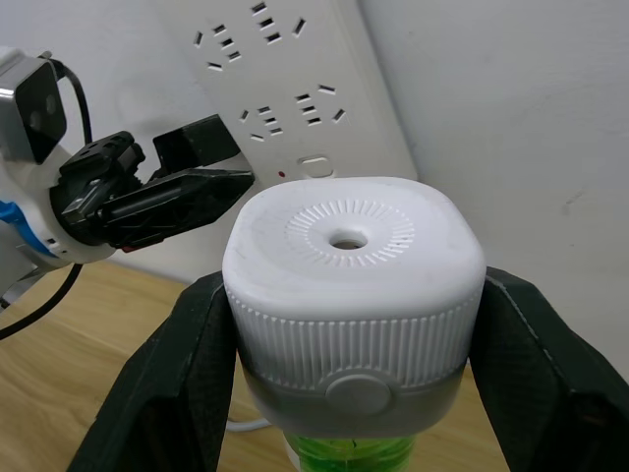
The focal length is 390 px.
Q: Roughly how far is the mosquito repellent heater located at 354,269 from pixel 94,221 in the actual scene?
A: Approx. 175 millimetres.
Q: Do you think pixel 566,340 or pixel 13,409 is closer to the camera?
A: Pixel 566,340.
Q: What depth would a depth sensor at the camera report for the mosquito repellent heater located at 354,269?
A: Approx. 76 millimetres.
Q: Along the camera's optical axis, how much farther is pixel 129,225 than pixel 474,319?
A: Approx. 121 millimetres.
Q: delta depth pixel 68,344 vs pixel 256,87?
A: Approx. 262 millimetres.
